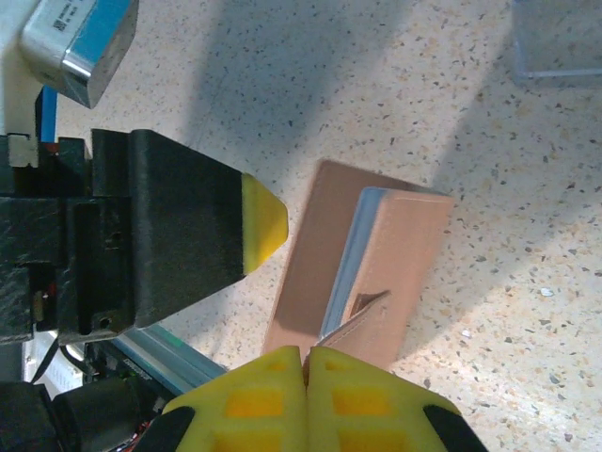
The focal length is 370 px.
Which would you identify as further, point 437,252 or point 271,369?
point 437,252

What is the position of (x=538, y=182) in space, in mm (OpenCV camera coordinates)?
(106, -21, 163)

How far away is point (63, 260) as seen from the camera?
10.5 centimetres

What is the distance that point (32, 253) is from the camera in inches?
4.01

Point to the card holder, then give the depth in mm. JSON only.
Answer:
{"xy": [406, 247], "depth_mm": 154}

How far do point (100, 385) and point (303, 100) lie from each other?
1.014 ft

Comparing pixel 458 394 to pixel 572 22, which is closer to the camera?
pixel 572 22

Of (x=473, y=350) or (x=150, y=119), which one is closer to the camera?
(x=473, y=350)

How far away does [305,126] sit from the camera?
237mm

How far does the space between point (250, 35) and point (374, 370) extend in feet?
0.84

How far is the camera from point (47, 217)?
10.3 centimetres

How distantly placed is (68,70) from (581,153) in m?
0.20

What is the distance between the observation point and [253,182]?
12.8 cm

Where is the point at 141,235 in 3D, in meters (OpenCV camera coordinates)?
(-0.048, 0.002, 0.109)

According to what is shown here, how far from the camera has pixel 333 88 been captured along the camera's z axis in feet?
0.73

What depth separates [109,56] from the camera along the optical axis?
141mm

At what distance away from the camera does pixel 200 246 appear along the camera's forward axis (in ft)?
0.39

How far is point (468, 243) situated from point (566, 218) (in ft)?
0.14
